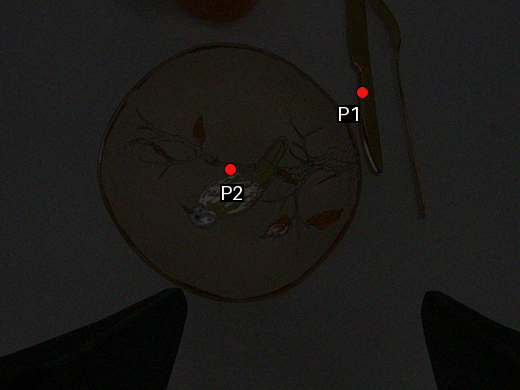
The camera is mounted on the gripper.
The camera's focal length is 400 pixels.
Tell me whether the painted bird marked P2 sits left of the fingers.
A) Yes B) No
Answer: A)
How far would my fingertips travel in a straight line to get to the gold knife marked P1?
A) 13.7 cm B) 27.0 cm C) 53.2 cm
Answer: B)
